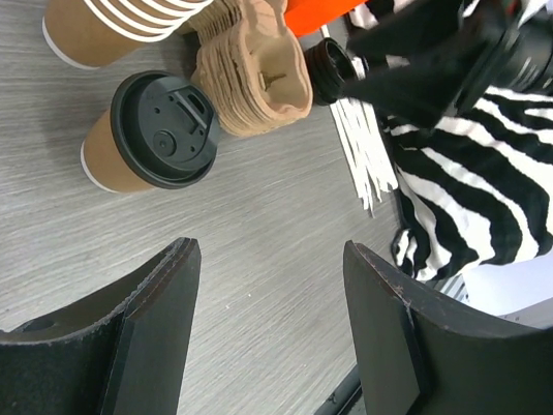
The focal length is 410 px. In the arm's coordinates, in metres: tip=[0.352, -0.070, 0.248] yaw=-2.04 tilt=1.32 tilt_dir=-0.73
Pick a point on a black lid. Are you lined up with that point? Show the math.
Black lid: at (164, 121)
Where the gripper would land if lowered vertically: (47, 293)
Error right in the picture ≈ 0.024 m
Error up in the picture ≈ 0.113 m
Picture right, in the arm's axes = (cos(yaw), sin(yaw)) = (cos(-2.04), sin(-2.04)) = (-0.452, -0.892)
Picture up, in the arm's axes = (-sin(yaw), cos(yaw)) = (0.892, -0.452)
Move = error right × picture right + error up × picture up = 0.024 × (-0.452, -0.892) + 0.113 × (0.892, -0.452) = (0.090, -0.072) m
Goal = tip + move = (0.352, -0.070) + (0.090, -0.072) = (0.442, -0.142) m
Length of the move = √(0.090² + (-0.072)²) = 0.115 m
Lined up (within 0.02 m)? 0.115 ≥ 0.02, so no
